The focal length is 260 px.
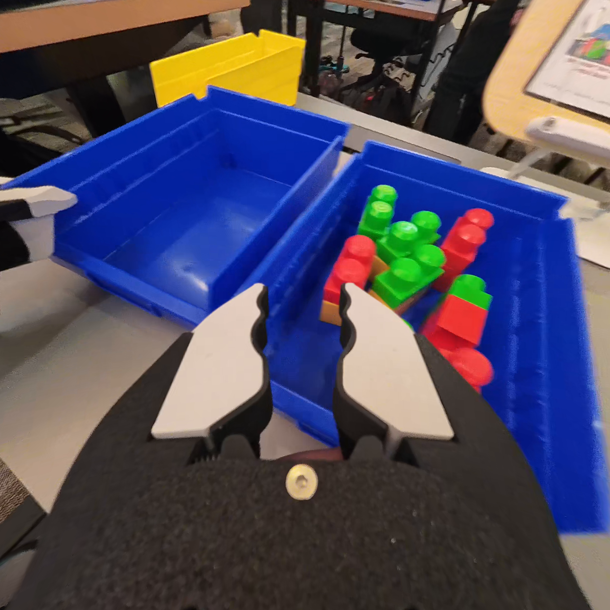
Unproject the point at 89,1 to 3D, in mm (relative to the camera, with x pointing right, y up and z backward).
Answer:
(-308, 432, -365)

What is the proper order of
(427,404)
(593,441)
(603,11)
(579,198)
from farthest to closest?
(579,198)
(603,11)
(593,441)
(427,404)

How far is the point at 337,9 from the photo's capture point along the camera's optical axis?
7.110 ft

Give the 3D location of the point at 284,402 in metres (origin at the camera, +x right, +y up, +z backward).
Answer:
(-0.014, -0.068, -0.179)

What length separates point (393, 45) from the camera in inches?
74.73

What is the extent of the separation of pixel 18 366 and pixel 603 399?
21.81 inches

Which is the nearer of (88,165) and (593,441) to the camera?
(593,441)

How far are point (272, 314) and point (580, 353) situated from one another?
8.34 inches

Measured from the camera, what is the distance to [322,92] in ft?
7.823

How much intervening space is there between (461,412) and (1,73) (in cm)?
63.3

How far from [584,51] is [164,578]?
469 millimetres

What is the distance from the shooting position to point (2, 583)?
624 mm

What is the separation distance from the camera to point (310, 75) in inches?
92.17

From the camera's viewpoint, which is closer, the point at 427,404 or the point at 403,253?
the point at 427,404

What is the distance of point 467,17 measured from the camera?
1.644m

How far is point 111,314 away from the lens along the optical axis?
0.883ft

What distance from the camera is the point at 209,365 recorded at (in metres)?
0.079

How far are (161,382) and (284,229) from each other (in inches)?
8.21

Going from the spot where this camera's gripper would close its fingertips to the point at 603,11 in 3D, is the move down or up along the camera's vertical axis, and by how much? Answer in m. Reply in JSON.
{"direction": "up", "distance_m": 0.267}

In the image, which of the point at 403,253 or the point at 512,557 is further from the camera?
the point at 403,253

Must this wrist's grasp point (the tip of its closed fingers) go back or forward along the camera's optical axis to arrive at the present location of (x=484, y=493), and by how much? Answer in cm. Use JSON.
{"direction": "back", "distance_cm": 9.2}

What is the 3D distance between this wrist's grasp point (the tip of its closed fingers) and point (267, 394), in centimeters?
8.0

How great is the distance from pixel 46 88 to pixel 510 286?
0.693m

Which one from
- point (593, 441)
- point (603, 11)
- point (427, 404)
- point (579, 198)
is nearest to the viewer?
point (427, 404)

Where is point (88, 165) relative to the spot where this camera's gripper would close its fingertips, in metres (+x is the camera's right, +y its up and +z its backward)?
(-0.219, 0.132, -0.116)

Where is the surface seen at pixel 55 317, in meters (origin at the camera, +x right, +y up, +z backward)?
(-0.257, -0.013, -0.264)

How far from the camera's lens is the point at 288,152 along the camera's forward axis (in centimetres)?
36.5
